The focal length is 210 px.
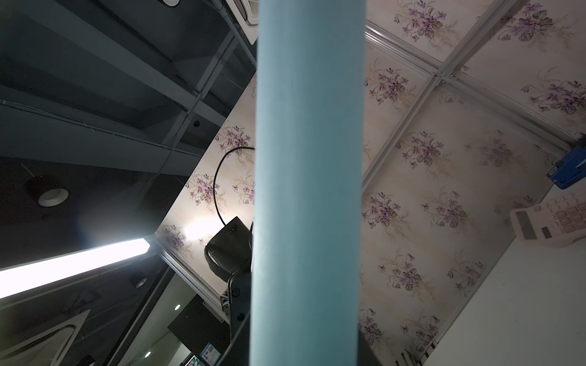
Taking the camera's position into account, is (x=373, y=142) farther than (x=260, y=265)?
Yes

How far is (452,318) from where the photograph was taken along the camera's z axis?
60.5 centimetres

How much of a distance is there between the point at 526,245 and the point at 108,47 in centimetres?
250.9

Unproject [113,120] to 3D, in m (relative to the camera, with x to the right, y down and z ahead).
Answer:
(-1.998, -0.629, 2.255)

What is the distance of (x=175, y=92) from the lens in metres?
2.226

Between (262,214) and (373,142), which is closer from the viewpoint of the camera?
(262,214)

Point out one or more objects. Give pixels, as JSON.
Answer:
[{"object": "calculator", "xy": [551, 222]}, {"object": "paper", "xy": [309, 158]}]

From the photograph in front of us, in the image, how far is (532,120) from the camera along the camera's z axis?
590 millimetres

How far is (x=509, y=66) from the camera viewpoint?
528 millimetres

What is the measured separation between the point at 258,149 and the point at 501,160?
853mm

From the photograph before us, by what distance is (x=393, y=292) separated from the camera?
26.25 inches

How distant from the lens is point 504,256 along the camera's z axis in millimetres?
531

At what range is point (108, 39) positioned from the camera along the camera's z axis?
1.540 metres

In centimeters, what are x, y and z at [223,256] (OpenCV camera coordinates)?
(-10.0, 9.7, 28.8)

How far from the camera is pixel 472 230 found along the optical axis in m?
0.634

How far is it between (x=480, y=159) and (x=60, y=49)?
280.3cm

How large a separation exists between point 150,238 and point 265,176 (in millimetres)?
905
